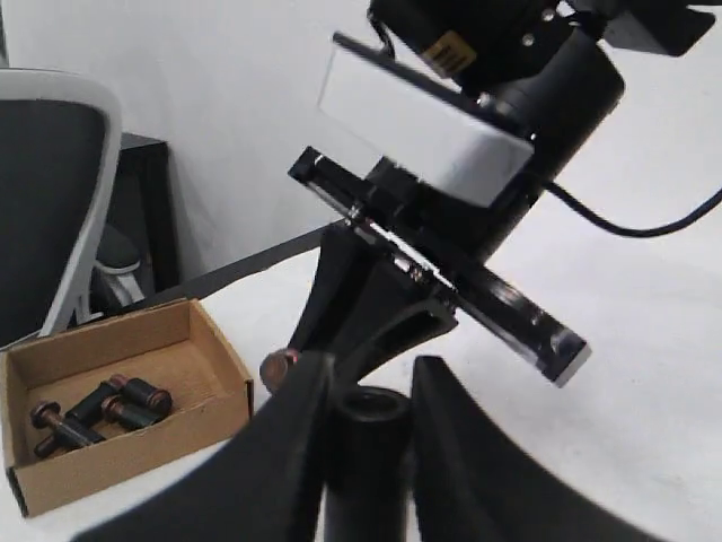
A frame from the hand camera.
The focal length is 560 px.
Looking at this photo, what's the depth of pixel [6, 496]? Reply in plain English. Seen from the camera, pixel [6, 496] lies at a depth of 36.5 centimetres.
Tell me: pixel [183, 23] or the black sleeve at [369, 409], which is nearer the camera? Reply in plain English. Of pixel [183, 23] and the black sleeve at [369, 409], the camera is closer to the black sleeve at [369, 409].
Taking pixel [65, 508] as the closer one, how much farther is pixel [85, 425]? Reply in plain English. Pixel [85, 425] is more remote from the camera than pixel [65, 508] by 5.9 centimetres.
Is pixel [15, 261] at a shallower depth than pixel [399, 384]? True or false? false
